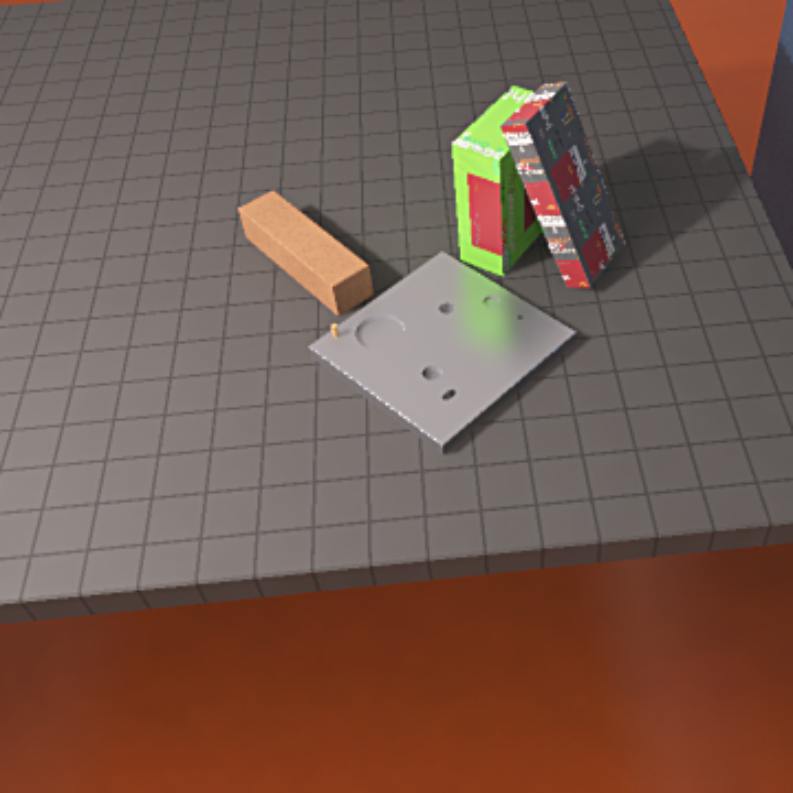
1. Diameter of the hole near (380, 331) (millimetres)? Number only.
40
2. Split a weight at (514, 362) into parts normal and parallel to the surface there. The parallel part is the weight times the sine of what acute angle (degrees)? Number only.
0
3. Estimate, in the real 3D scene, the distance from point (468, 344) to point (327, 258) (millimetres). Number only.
147
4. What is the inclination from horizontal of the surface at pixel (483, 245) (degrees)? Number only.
90
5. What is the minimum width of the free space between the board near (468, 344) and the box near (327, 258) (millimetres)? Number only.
15
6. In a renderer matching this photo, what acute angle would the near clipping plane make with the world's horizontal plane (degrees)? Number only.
41
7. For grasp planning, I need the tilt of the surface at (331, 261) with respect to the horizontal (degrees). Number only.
0
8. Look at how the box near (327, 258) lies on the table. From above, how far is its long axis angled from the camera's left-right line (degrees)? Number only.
51
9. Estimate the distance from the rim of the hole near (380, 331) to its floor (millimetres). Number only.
4
